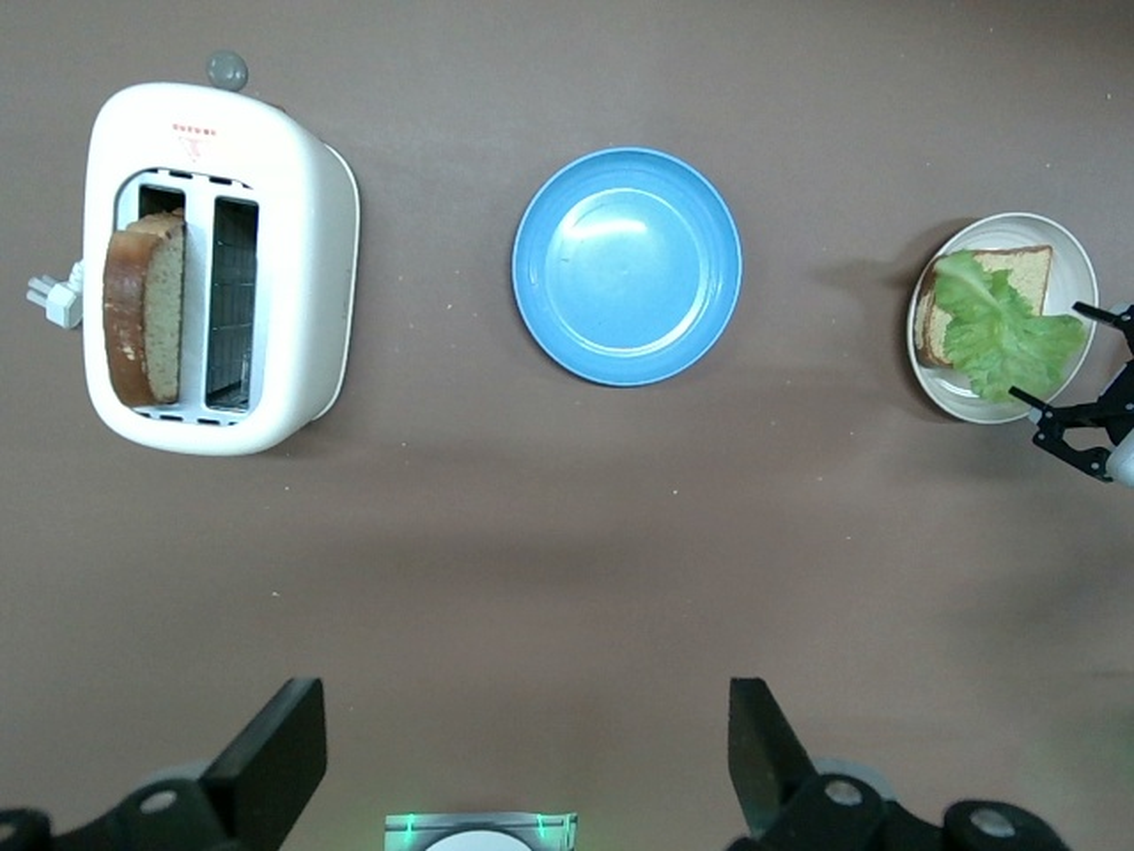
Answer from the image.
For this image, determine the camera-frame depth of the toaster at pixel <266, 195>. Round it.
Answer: 41 cm
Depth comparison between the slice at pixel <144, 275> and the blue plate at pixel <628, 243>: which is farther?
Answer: the blue plate
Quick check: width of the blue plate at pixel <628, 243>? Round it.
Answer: 20 cm
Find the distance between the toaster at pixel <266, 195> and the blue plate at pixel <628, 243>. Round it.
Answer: 30 cm
